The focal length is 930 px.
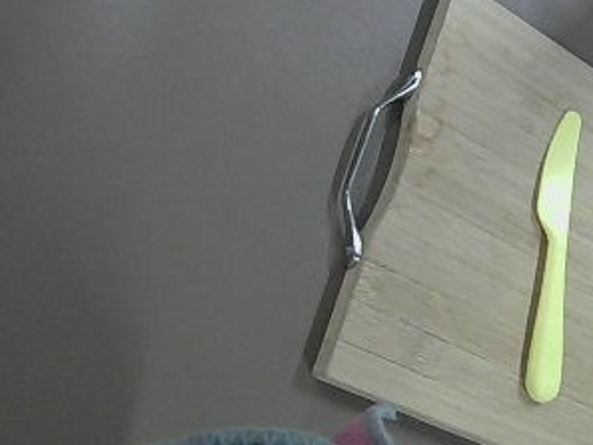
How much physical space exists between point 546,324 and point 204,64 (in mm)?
232

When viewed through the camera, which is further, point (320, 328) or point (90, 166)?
point (320, 328)

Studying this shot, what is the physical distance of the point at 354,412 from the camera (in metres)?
0.480

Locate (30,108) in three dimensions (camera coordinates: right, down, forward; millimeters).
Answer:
(-117, -50, 435)

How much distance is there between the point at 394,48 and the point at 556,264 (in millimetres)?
152

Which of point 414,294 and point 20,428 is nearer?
point 20,428

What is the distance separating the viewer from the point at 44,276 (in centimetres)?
42.7

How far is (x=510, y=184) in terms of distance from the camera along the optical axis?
52.1 cm

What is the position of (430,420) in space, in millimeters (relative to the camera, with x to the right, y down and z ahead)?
(70, 105, 483)

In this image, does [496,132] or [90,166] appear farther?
[496,132]

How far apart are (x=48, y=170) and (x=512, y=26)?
272 mm

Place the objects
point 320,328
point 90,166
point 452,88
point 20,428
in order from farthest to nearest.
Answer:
point 452,88 → point 320,328 → point 90,166 → point 20,428

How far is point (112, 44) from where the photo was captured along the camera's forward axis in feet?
1.490

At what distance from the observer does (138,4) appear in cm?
46.2

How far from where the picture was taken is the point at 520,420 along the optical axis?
1.651 ft

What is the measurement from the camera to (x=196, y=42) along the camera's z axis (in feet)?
1.546

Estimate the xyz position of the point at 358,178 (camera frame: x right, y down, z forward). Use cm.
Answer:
(3.3, -2.3, 49.7)

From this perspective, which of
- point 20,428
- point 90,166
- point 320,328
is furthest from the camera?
point 320,328

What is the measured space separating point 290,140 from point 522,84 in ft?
0.482

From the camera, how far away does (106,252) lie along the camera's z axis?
43.9cm

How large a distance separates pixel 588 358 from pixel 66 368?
0.292 metres

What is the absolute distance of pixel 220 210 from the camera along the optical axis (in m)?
0.465

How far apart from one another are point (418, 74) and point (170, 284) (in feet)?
0.581
